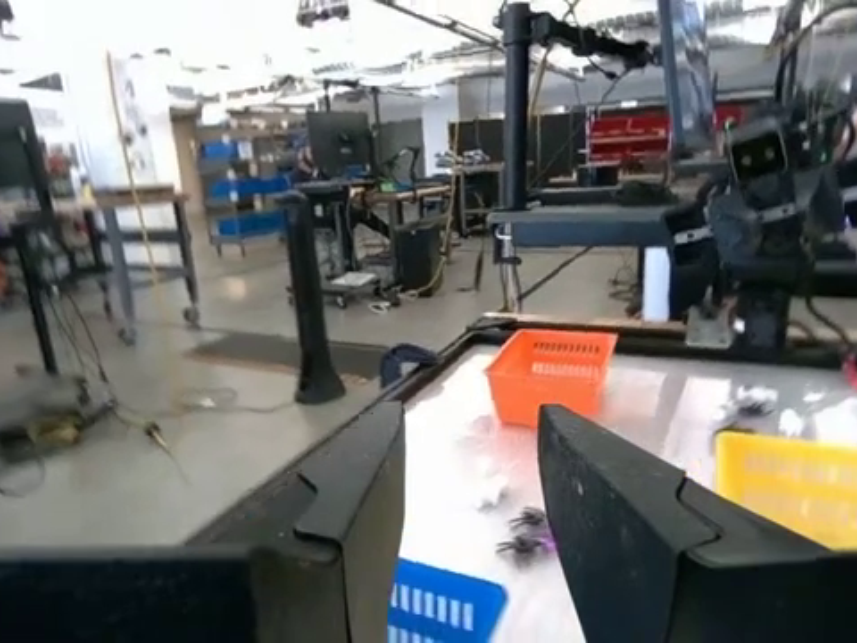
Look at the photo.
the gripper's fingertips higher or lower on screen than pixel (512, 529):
higher
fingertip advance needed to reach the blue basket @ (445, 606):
126 millimeters
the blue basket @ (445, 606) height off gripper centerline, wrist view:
down: 173 millimeters
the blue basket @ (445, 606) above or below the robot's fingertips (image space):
below
